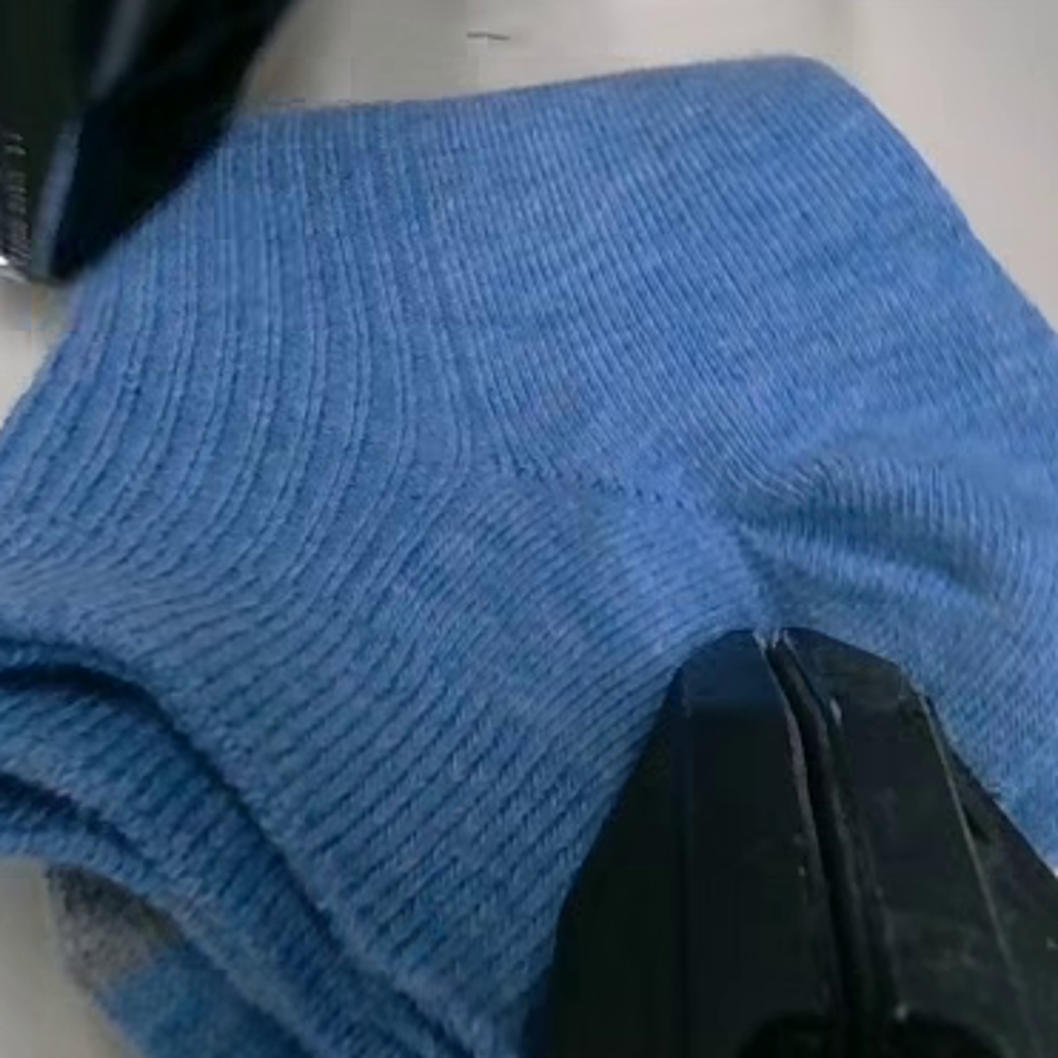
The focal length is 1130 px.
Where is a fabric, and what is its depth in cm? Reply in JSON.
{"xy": [477, 403], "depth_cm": 11.0}
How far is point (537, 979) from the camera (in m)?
0.073
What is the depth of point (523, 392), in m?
0.111
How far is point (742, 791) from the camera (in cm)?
6.8
